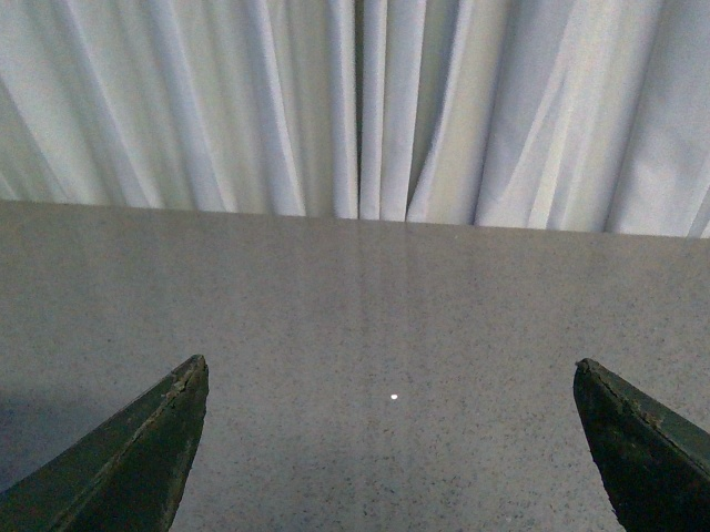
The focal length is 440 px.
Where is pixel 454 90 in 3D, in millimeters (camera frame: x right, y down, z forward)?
(123, -226, 548)

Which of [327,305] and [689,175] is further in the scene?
[689,175]

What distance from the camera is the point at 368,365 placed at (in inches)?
16.64

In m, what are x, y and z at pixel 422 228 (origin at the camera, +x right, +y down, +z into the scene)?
(0.099, -0.063, 0.658)

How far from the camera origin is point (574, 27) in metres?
0.471

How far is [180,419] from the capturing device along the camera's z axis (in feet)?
0.276

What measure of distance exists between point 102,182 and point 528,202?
70.6 centimetres

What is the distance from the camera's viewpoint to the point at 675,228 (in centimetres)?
59.3

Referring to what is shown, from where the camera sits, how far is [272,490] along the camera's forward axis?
31.9 cm

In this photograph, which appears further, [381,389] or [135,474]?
[381,389]

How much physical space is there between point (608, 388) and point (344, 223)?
0.606 metres

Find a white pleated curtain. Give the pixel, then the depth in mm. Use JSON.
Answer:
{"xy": [355, 104], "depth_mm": 601}

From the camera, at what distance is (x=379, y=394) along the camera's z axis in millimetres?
393

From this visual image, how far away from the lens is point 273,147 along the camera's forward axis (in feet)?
2.153

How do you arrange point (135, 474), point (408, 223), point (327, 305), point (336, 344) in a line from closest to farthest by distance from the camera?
1. point (135, 474)
2. point (336, 344)
3. point (327, 305)
4. point (408, 223)

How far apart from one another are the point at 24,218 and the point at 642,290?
917 mm

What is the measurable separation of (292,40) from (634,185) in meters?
0.494

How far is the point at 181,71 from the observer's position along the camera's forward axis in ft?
2.019
